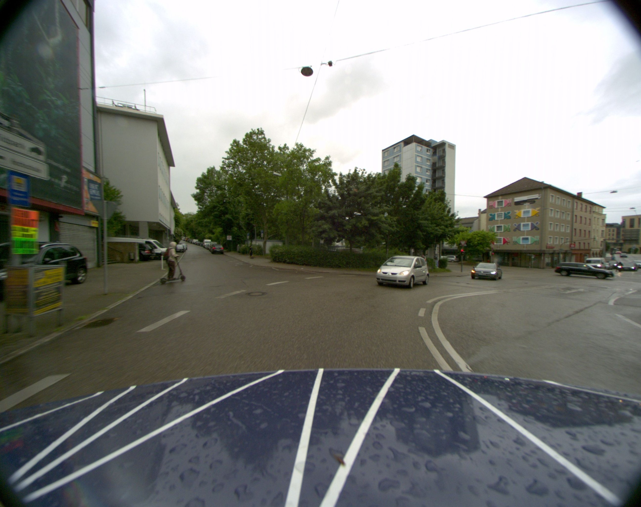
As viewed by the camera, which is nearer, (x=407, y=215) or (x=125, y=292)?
(x=125, y=292)

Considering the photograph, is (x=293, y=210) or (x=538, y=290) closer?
(x=538, y=290)

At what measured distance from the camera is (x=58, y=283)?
4.65m

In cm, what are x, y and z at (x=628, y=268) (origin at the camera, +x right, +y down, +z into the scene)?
(5592, 227, 4104)

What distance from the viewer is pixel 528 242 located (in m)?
46.1

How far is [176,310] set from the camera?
255 inches

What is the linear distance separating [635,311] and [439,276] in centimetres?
1233

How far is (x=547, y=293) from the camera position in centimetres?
1204

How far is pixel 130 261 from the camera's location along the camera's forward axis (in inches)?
766

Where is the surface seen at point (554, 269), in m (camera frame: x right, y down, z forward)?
(29.18, 1.71, 28.24)

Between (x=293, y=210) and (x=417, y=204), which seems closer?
(x=293, y=210)

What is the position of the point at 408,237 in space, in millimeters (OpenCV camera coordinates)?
(9278, -1963, 24112)

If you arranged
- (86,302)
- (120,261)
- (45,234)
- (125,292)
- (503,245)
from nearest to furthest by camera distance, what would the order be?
(86,302) → (125,292) → (45,234) → (120,261) → (503,245)

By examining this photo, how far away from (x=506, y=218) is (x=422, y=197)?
41271mm

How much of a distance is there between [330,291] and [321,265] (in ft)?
32.0

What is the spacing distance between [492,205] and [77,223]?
218ft

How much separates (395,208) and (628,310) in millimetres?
15009

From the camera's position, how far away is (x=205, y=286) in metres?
10.1

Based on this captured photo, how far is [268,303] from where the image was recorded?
7221 mm

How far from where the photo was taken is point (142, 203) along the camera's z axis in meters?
24.3

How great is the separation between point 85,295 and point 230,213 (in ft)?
121

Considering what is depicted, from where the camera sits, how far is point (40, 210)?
993cm

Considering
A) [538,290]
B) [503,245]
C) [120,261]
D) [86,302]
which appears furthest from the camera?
[503,245]
